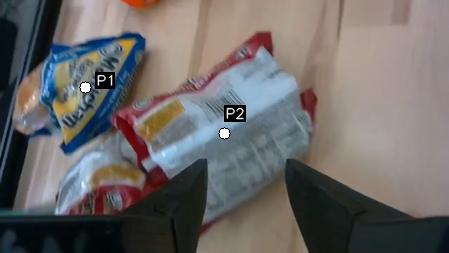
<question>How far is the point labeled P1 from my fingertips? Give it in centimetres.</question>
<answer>16.9 centimeters</answer>
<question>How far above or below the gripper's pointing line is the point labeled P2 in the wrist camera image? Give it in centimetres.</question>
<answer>up 0.1 centimeters</answer>
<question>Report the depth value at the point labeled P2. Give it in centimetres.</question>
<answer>15.0 centimeters</answer>
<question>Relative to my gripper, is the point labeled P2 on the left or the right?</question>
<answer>left</answer>
